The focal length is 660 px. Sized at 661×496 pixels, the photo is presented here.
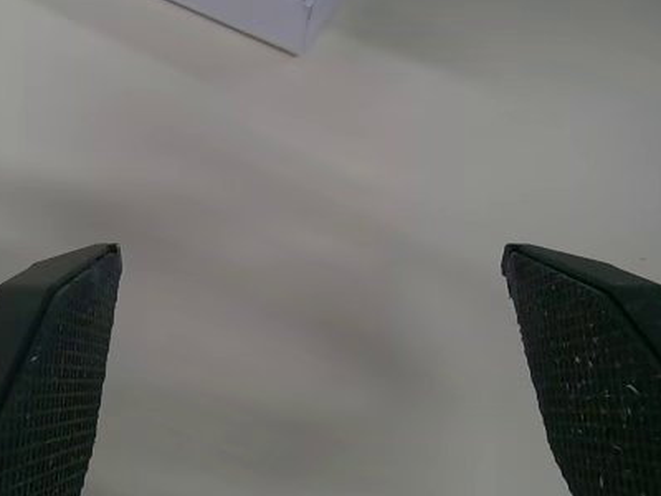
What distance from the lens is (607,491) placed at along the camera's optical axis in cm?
7.9

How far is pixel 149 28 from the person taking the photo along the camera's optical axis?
0.186 metres

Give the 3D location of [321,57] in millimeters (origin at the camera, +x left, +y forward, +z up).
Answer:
(3, 190, 56)

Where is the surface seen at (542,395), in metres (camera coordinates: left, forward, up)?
(-0.029, 0.096, -0.021)

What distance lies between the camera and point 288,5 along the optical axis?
173 mm

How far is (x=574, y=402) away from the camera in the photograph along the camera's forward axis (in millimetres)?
86

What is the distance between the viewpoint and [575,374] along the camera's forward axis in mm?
86

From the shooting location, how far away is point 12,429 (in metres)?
0.060

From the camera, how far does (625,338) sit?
7.6 centimetres

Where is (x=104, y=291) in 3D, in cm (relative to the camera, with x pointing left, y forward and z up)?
(3.3, 9.3, -0.7)

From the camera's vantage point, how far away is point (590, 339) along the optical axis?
0.272 ft

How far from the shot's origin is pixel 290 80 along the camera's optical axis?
0.184 meters
